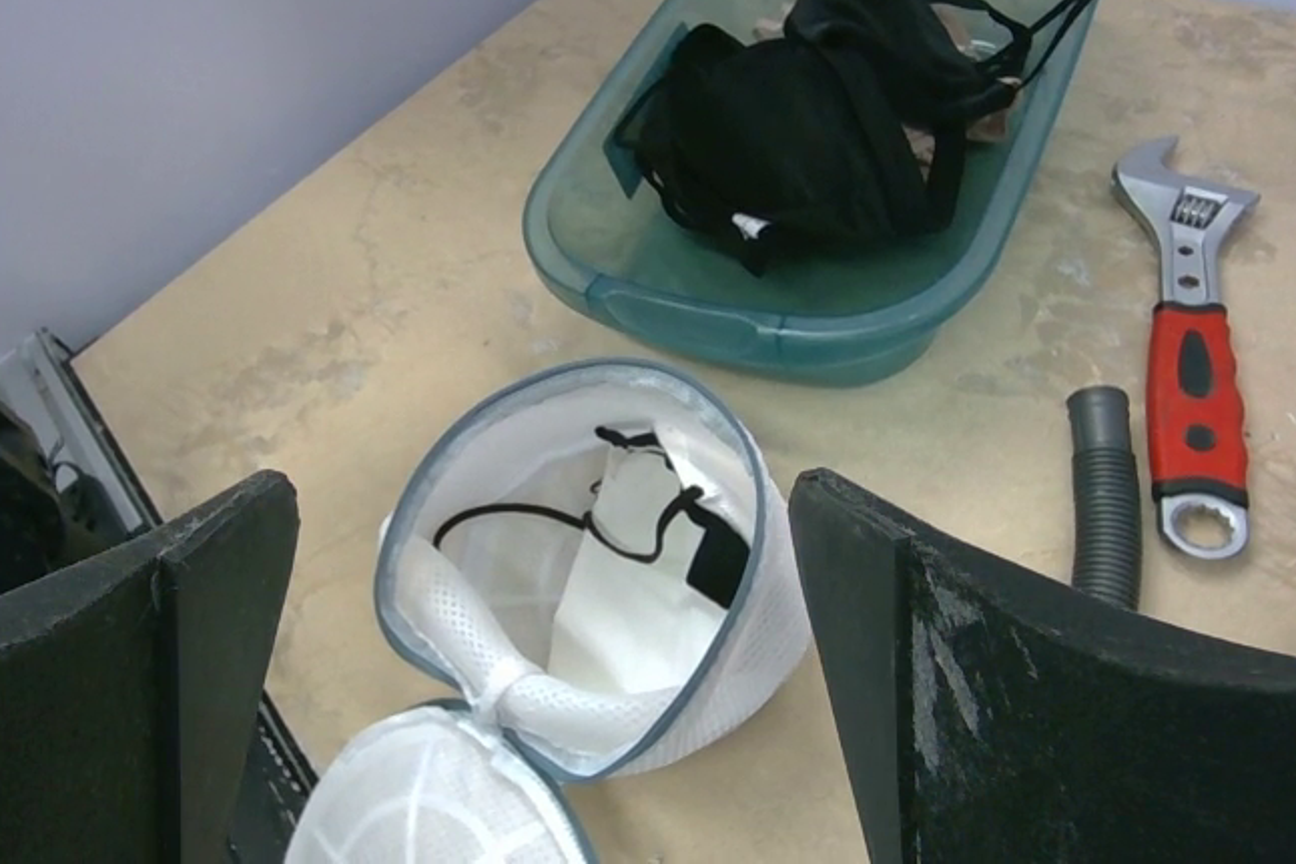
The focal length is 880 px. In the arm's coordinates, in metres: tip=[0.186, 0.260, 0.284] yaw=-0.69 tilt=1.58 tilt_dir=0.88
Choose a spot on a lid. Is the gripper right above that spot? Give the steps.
Lid: pixel (432, 794)
Going straight down, the gripper lands at: (759, 840)
Offset right in the picture: about -0.127 m
Offset up in the picture: about 0.017 m
Picture right, in the arm's axes = (cos(yaw), sin(yaw)) = (cos(-0.69), sin(-0.69)) = (0.771, -0.637)
Picture up, in the arm's axes = (-sin(yaw), cos(yaw)) = (0.637, 0.771)
Move = offset right * picture right + offset up * picture up = -0.127 * (0.771, -0.637) + 0.017 * (0.637, 0.771) = (-0.087, 0.094) m
Target = tip + move = (0.186, 0.260) + (-0.087, 0.094) = (0.099, 0.354) m
Length of the move = sqrt((-0.087)^2 + 0.094^2) = 0.128 m
Lined up (within 0.02 m)? 0.128 >= 0.02, so no
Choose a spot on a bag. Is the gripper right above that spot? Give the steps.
Bag: pixel (763, 133)
Going straight down, the gripper lands at: (759, 840)
Offset right in the picture: about 0.062 m
Offset up in the picture: about 0.304 m
Picture right, in the arm's axes = (cos(yaw), sin(yaw)) = (cos(-0.69), sin(-0.69)) = (0.771, -0.637)
Picture up, in the arm's axes = (-sin(yaw), cos(yaw)) = (0.637, 0.771)
Move = offset right * picture right + offset up * picture up = 0.062 * (0.771, -0.637) + 0.304 * (0.637, 0.771) = (0.241, 0.195) m
Target = tip + move = (0.186, 0.260) + (0.241, 0.195) = (0.427, 0.455) m
Length of the move = sqrt(0.241^2 + 0.195^2) = 0.310 m
Lined up (within 0.02 m)? 0.310 >= 0.02, so no
